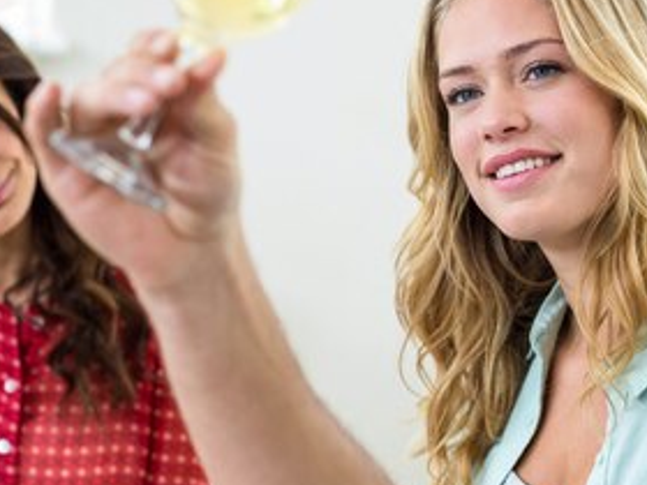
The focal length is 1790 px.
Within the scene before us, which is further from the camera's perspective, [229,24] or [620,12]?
[620,12]

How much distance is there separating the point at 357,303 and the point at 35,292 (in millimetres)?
1139

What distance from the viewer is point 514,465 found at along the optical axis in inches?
74.7

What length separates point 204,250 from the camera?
3.58 feet

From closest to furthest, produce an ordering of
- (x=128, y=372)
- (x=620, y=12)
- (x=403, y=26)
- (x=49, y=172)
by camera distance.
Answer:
1. (x=49, y=172)
2. (x=620, y=12)
3. (x=128, y=372)
4. (x=403, y=26)

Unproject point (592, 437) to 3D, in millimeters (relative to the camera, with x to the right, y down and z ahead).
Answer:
(276, 201, 1835)

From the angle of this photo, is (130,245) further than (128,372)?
No

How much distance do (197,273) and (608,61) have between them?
833 mm

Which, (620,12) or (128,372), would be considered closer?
(620,12)

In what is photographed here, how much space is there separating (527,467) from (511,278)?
0.24 metres

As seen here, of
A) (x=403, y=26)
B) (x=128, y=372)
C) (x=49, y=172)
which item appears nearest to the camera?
(x=49, y=172)

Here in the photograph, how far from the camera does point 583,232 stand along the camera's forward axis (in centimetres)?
186

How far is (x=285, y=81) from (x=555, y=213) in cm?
162

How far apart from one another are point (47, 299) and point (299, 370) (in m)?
1.26

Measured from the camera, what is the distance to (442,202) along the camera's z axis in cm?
201

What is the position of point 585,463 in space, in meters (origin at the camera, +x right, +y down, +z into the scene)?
(0.27, 0.23, 1.83)

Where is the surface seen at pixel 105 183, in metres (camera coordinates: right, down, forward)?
(-0.13, -0.03, 1.05)

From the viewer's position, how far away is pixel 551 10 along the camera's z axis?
185cm

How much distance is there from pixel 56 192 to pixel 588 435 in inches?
36.6

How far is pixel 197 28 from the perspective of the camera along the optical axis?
105 centimetres

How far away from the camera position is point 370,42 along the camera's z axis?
134 inches

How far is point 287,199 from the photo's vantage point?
3416 mm

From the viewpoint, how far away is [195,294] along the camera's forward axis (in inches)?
43.4
